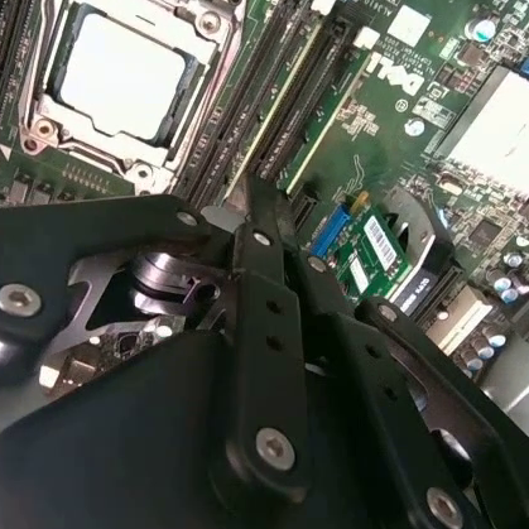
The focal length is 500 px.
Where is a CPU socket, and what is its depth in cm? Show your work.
Location: (134, 54)
Opposite edges: (40, 31), (214, 103)
Size in the image = sqrt((214 - 40)**2 + (103 - 31)**2) = 188 px
Physical size ~ 7.6 cm
Depth = focal length * physical size / size in the image = 500 * 7.6 / 188 = 20.2 cm
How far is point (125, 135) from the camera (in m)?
0.216
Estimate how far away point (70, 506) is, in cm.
5.5
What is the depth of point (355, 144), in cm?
22.2
